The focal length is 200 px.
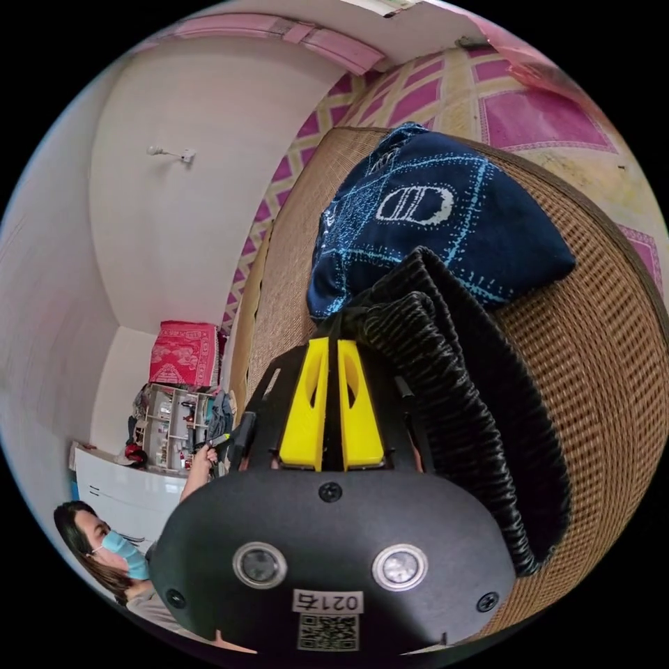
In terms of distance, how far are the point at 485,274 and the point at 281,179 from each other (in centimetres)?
172.2

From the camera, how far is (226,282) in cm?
202.5

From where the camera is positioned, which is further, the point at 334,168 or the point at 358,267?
the point at 334,168

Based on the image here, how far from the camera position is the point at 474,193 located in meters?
0.11

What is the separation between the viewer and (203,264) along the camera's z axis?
1743 mm

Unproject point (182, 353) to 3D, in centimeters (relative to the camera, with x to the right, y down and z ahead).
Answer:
(-217.0, 18.7, 227.8)

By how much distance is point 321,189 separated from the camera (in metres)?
0.61

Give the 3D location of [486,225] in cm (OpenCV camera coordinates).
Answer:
(10.6, -8.2, 10.4)

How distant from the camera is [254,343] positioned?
0.87 meters

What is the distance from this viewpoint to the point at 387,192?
7.37 inches

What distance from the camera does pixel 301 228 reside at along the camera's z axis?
2.208 ft

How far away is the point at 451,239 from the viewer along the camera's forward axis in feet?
0.41

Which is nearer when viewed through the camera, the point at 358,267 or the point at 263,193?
the point at 358,267

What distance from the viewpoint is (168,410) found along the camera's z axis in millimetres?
2110

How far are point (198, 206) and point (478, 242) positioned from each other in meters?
2.02

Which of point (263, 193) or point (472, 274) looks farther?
point (263, 193)

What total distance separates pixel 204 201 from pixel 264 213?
1.818ft

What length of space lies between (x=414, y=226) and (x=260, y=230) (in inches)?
72.84

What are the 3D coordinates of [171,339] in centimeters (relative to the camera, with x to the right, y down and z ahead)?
(-240.0, -0.7, 226.0)

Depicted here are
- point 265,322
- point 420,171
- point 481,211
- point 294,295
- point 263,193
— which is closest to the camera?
point 481,211

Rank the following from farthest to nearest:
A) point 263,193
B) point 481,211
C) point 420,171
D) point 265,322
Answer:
point 263,193, point 265,322, point 420,171, point 481,211

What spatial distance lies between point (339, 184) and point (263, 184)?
1.26 m

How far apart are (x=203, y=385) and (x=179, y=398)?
0.56 metres
